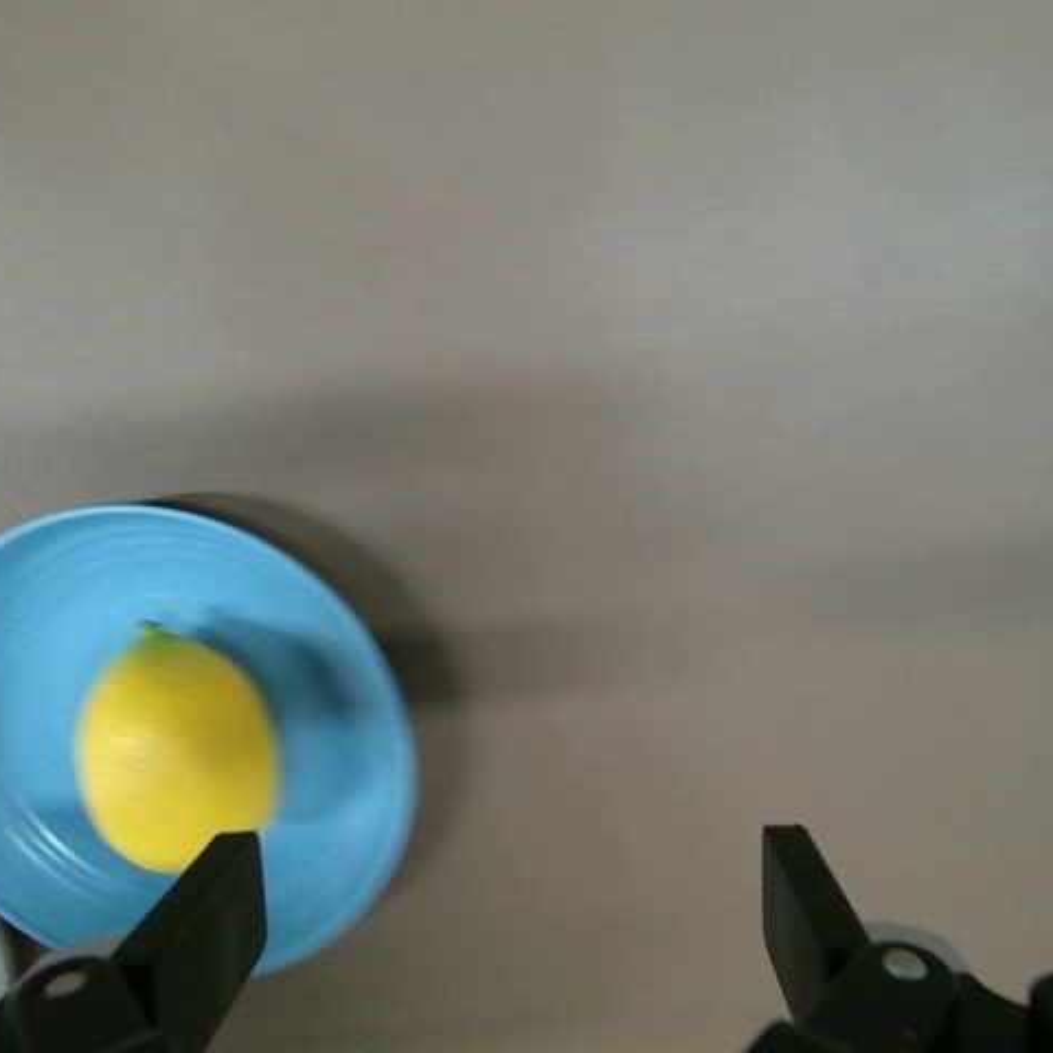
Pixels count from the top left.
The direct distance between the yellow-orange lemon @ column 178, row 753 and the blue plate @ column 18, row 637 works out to 4 in.
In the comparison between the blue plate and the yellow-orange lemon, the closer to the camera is the yellow-orange lemon.
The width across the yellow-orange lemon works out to 3 in.
